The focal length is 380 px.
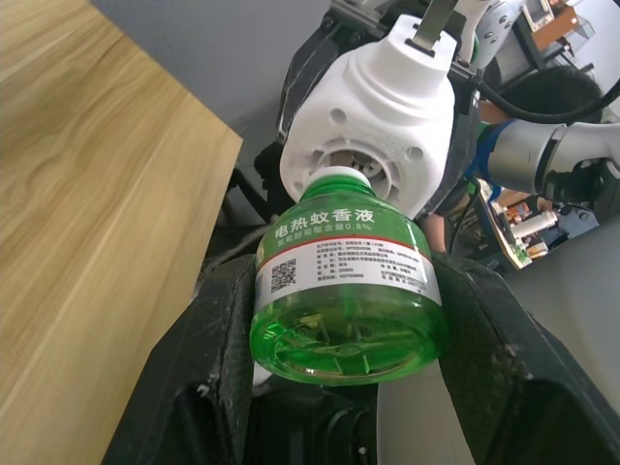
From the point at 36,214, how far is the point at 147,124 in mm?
184

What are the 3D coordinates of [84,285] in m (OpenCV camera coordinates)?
(-0.182, 0.044, 0.306)

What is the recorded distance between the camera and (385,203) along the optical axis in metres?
0.09

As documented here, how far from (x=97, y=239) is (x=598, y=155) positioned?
409 mm

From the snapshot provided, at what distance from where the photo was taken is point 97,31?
0.46 meters

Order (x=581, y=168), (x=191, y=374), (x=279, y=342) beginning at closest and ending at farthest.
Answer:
(x=191, y=374) → (x=279, y=342) → (x=581, y=168)

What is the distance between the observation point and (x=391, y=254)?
7.4cm

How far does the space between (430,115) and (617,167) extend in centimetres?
25.1

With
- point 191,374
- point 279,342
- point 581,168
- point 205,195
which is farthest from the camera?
point 205,195

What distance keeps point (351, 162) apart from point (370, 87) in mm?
27

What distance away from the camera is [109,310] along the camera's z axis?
31.2cm

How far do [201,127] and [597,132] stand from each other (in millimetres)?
441

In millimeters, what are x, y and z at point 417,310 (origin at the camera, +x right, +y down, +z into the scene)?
(20, 15, 72)

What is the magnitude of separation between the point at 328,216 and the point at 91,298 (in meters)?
0.29

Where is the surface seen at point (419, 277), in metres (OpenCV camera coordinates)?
(0.022, 0.009, 0.075)

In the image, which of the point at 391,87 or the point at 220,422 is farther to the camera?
the point at 391,87

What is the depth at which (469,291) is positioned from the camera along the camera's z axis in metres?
0.07

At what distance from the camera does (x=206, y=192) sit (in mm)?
468

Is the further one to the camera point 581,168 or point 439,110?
point 581,168

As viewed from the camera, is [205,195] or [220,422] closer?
[220,422]

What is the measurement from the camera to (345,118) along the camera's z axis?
4.21 inches

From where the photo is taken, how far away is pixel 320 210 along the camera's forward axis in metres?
0.08

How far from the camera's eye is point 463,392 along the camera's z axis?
7.1 centimetres
